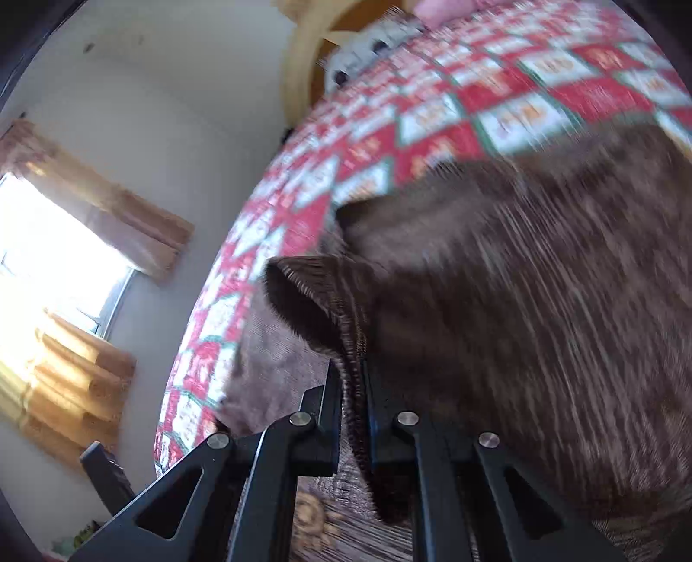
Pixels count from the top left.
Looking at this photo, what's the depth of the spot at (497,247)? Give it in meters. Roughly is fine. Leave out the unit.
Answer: 0.12
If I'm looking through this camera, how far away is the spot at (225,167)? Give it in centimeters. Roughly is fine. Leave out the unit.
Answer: 160
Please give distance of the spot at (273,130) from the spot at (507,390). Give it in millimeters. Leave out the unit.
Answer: 2060
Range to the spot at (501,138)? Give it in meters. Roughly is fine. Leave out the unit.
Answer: 0.16
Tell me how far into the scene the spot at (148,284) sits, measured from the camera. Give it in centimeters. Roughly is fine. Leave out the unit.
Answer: 118
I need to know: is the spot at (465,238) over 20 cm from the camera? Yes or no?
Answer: no
